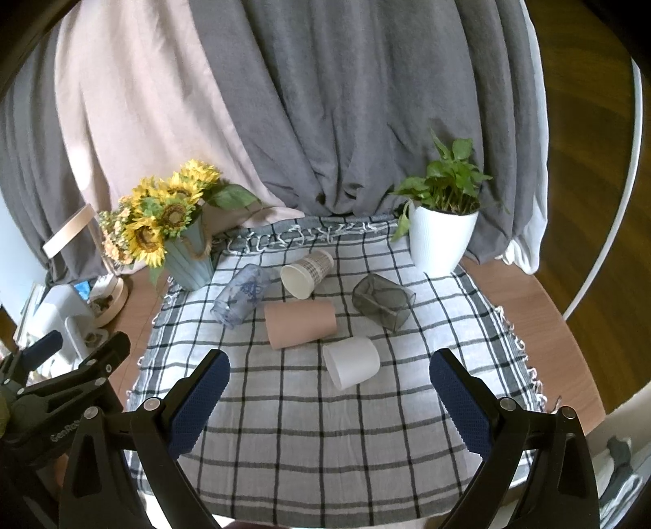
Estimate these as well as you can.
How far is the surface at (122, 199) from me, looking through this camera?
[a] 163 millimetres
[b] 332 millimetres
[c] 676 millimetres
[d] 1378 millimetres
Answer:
[b]
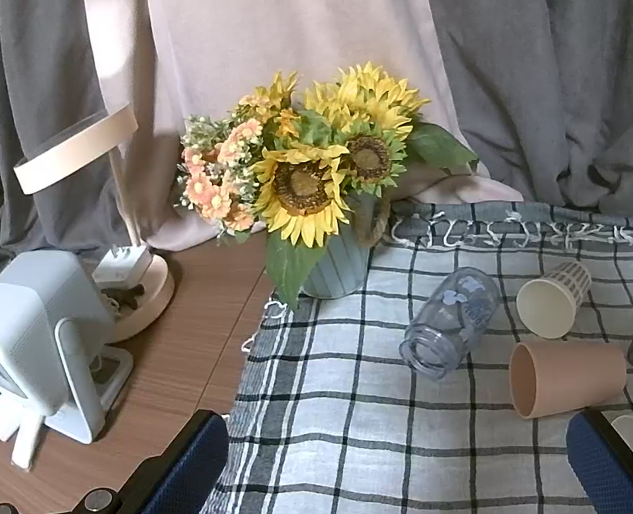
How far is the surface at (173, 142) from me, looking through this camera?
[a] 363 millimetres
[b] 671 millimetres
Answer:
[b]
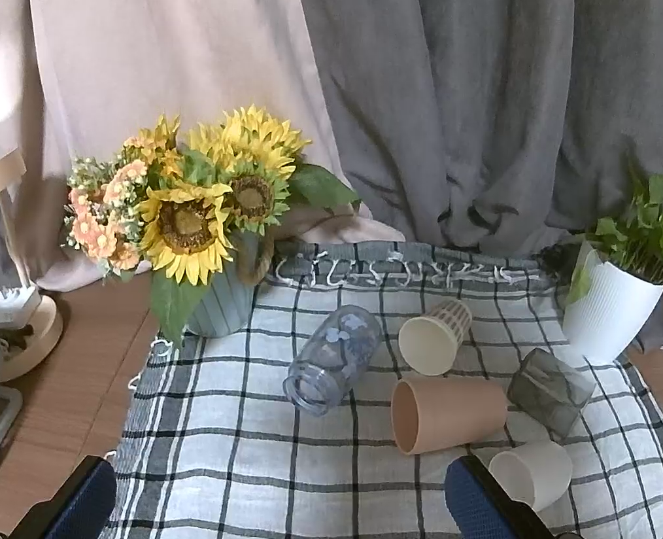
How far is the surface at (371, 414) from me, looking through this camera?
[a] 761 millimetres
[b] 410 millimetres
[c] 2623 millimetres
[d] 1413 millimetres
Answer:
[b]
